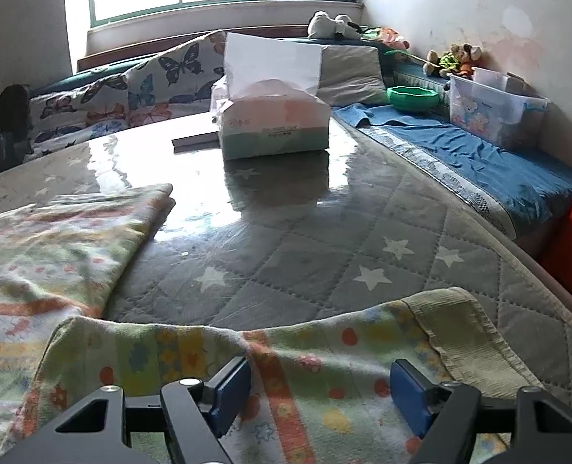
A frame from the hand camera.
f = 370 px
Question: Estimate how far from the lens the ribbed beige cuff at [457, 330] is. Reply in plain English.
Answer: That's 17.8 centimetres.

Question: Where along the depth axis is point [246, 336], counting from the camera? Reply in plain English.
Answer: It's 18.3 centimetres away.

Question: Which is closest to the camera between point [194, 224] and the large worktop at [299, 252]? Reply in plain English.
Answer: Closer: the large worktop at [299, 252]

Question: Find the depth of point [302, 18]. Reply in plain English.
Answer: Around 245.9 centimetres.

Question: Say the depth of the tissue box at [270, 119]. Reply in plain English.
Answer: Somewhere near 37.5 centimetres.

Question: Point [392, 256] vs the butterfly-print sofa at [123, 85], which is nearer the lens? Reply in plain English.
Answer: That would be point [392, 256].

